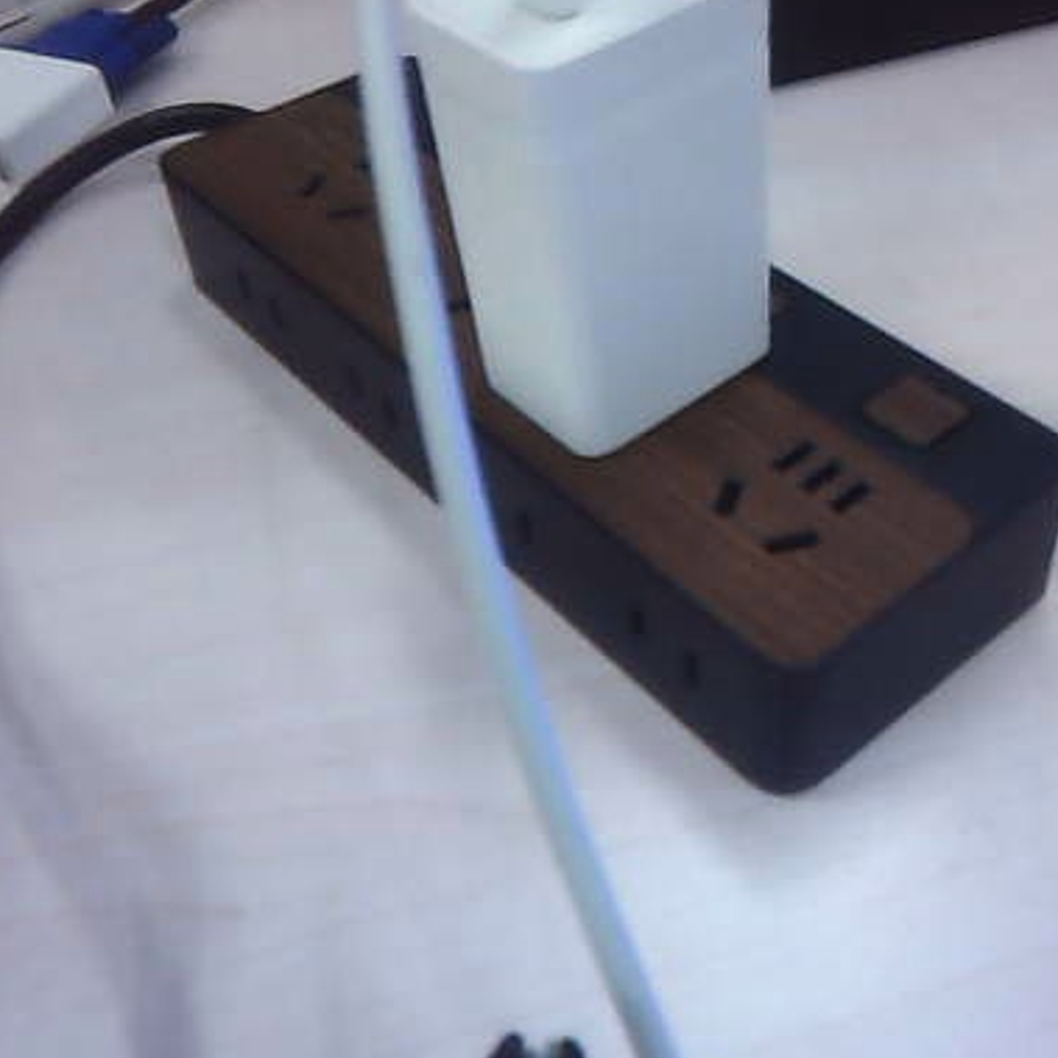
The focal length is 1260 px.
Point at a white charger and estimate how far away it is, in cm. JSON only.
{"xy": [593, 71], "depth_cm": 16.3}
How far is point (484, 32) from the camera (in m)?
0.17
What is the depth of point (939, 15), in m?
0.35
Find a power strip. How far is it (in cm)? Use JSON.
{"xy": [827, 531], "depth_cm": 19.4}
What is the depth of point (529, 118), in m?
0.16
